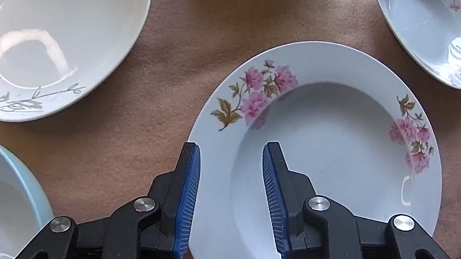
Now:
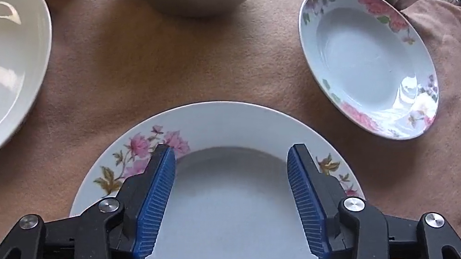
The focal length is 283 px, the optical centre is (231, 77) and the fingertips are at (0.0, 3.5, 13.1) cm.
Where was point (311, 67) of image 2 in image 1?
[386, 19]
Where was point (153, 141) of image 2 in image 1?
[266, 74]
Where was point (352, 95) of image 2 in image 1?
[414, 48]
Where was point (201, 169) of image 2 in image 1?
[305, 103]
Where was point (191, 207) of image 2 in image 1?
[296, 140]
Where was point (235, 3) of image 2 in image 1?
out of view
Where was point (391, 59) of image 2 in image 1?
[440, 23]
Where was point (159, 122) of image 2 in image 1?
[270, 57]
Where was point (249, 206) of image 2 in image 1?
[345, 140]
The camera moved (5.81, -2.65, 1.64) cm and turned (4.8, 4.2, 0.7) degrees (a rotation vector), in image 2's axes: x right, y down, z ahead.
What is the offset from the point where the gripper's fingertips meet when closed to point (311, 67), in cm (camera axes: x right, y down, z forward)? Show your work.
Same point in image 1: (386, 19)
Lens distortion: too large to triangulate
Depth ≈ 21.5 cm
Right of the camera = (x - centre x) * depth / focal length = (311 - 231) * 21.5 / 283 = 6.1 cm
Down from the camera = (y - centre y) * depth / focal length = (67 - 77) * 21.5 / 283 = -0.8 cm
From the fingertips = (right, down, depth) - fingertips = (6.1, -0.8, 21.5) - (0.0, 3.5, 13.1) = (6.1, -4.3, 8.4) cm
If I closed now, would that point be between the fingertips? no
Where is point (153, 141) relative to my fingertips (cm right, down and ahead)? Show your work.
Same point in image 1: (266, 74)
Lens distortion: small
Corrected for the turn = (266, 74) rotated by (-4.8, -4.2, -0.7) degrees = (245, 97)
Shift in x = 245 - 153 = 92 px
Pixels from centre = 245 - 231 = 14 px
Depth = (focal length * move right - pixels from centre * move ahead) / shift = (283 * 5.81 - 14 * 1.64) / 92 = (1644.23 - 22.96) / 92 = 1621.27 / 92 = 17.6 cm
Right of the camera ≈ -5.1 cm
Down from the camera ≈ 4.2 cm
From the fingertips = (right, down, depth) - fingertips = (-5.1, 4.2, 17.6) - (0.0, 3.5, 13.1) = (-5.1, 0.7, 4.5) cm
If I closed now, would that point be between the fingertips? no
